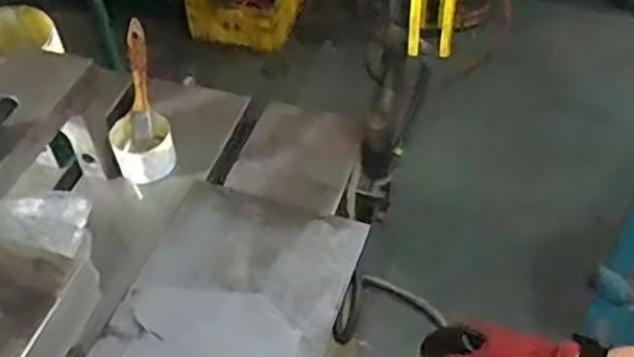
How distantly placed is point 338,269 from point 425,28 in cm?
31.3

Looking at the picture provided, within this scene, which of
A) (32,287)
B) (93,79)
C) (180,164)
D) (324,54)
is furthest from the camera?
(324,54)

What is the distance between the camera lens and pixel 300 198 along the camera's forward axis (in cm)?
76.9

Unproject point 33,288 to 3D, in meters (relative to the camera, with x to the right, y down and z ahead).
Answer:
(-0.211, 0.082, 0.531)

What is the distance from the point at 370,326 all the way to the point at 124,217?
3.331ft

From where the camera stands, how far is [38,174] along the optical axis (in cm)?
81.1

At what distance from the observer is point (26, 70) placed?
2.313 feet

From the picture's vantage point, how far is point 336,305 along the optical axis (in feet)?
2.241

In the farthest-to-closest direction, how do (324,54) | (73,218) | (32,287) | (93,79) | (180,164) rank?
1. (324,54)
2. (180,164)
3. (93,79)
4. (73,218)
5. (32,287)

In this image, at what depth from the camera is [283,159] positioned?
0.804m

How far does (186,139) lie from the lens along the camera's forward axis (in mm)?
843

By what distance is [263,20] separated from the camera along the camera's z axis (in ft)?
7.659

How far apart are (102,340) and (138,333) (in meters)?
0.034

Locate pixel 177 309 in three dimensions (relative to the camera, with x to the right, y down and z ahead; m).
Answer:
(-0.131, 0.122, 0.671)

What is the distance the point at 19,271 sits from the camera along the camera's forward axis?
53.7 cm

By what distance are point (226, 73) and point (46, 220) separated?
1.461m

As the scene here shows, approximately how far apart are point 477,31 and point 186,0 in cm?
100.0

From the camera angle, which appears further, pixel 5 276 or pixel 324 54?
pixel 324 54

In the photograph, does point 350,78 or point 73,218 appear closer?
point 73,218

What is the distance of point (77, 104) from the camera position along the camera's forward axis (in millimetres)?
715

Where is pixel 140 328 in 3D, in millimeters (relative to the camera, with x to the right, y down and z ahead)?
(-164, 138, 663)

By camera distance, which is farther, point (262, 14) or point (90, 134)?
point (262, 14)

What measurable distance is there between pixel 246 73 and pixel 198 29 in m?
0.507
